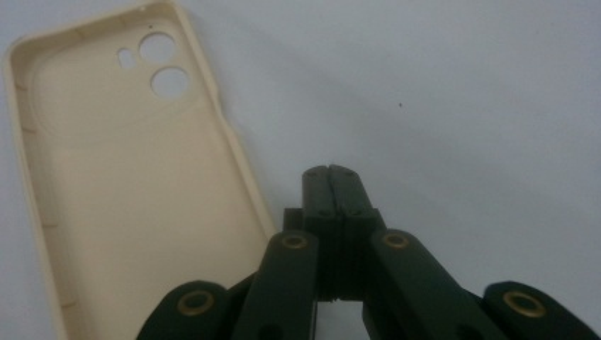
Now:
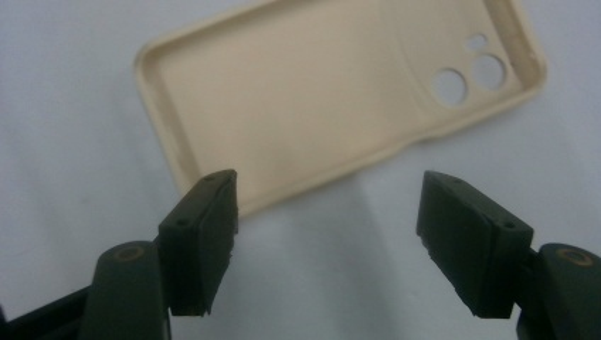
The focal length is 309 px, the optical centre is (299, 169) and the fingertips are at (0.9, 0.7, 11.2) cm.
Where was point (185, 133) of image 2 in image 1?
out of view
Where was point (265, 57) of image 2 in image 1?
out of view
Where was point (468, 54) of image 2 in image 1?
[138, 64]
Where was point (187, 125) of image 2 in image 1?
out of view
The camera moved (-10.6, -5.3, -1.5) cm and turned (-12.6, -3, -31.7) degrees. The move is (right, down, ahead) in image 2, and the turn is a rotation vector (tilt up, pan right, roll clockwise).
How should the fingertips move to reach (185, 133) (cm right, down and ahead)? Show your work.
Match in image 1: out of view, so can't triangulate
Estimated depth ≈ 13.5 cm
Right of the camera = (x - centre x) * depth / focal length = (185 - 299) * 13.5 / 309 = -5.0 cm
Down from the camera = (y - centre y) * depth / focal length = (133 - 169) * 13.5 / 309 = -1.6 cm
From the fingertips = (right, down, depth) - fingertips = (-5.0, -1.6, 13.5) - (0.9, 0.7, 11.2) = (-5.9, -2.3, 2.3) cm
Is that point where the fingertips would close? no
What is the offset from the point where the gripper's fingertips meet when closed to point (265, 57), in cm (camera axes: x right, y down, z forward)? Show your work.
Match in image 1: out of view, so can't triangulate
Estimated depth ≈ 14.0 cm
Right of the camera = (x - centre x) * depth / focal length = (265 - 299) * 14.0 / 309 = -1.5 cm
Down from the camera = (y - centre y) * depth / focal length = (57 - 169) * 14.0 / 309 = -5.1 cm
From the fingertips = (right, down, depth) - fingertips = (-1.5, -5.1, 14.0) - (0.9, 0.7, 11.2) = (-2.4, -5.8, 2.8) cm
Is that point where the fingertips would close? no
